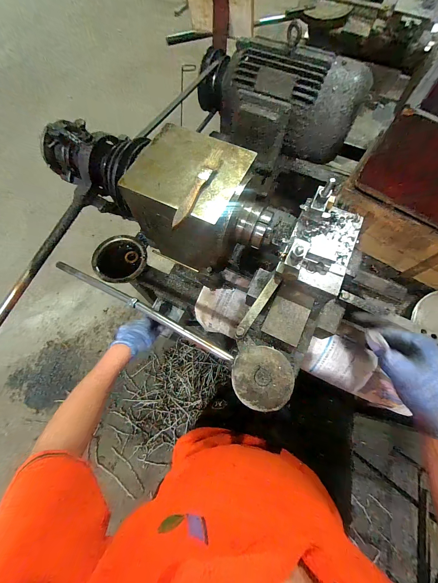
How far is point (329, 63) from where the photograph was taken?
0.468 m

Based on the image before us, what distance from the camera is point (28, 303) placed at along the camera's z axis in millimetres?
1177

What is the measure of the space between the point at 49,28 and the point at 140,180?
133.0 cm

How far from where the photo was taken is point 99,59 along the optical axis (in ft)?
4.189

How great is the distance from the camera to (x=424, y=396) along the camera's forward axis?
0.850ft

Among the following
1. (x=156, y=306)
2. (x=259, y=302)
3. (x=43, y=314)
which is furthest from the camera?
(x=43, y=314)

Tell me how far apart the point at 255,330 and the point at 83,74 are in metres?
1.688

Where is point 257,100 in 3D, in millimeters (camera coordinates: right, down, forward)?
(80, -392, 477)

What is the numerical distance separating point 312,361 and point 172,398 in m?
0.856

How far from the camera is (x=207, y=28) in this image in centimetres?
69.3

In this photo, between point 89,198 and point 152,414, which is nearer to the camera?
point 89,198

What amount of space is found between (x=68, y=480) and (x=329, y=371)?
504 mm

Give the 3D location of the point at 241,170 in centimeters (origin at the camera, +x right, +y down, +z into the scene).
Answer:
(3.5, -19.1, 36.6)

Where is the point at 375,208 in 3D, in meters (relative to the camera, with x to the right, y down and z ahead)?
(0.346, -0.185, 0.517)

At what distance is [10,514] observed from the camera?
233mm

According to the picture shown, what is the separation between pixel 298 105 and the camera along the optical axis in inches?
19.25

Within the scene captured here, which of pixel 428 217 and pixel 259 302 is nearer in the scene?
pixel 259 302

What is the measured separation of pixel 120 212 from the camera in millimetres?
509

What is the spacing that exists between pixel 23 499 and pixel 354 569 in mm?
328

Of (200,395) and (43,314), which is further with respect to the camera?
(43,314)

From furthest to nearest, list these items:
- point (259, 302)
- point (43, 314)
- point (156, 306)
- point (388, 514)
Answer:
point (43, 314) → point (388, 514) → point (156, 306) → point (259, 302)

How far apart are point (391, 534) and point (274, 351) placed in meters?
1.279

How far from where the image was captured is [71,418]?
0.370 m
